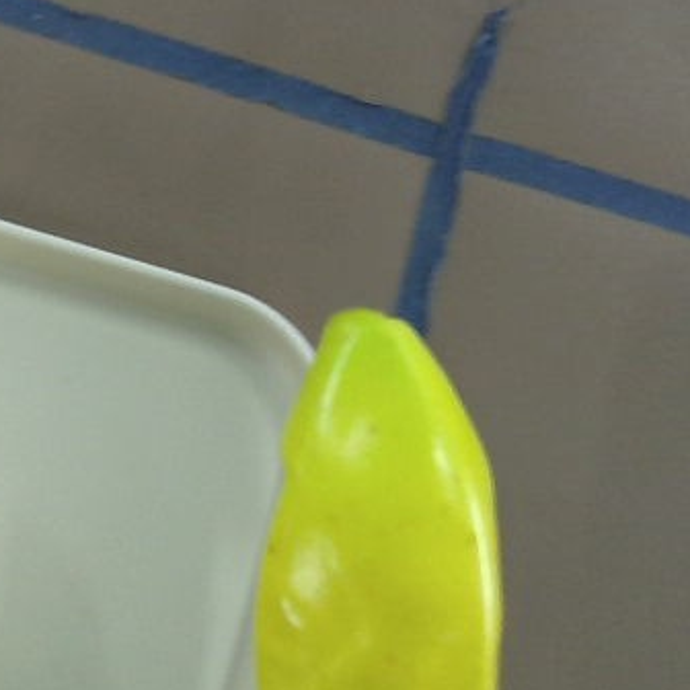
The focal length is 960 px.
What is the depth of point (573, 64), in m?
0.25
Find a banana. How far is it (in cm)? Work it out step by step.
Location: (378, 584)
Edge pixels: (265, 554), (497, 554)
Span in pixels = 497 - 265 = 232 px
True span ≈ 3.6 cm
Depth = focal length × true span / span in pixels = 960 × 3.6 / 232 = 14.9 cm
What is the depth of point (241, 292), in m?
0.23
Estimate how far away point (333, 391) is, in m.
0.16
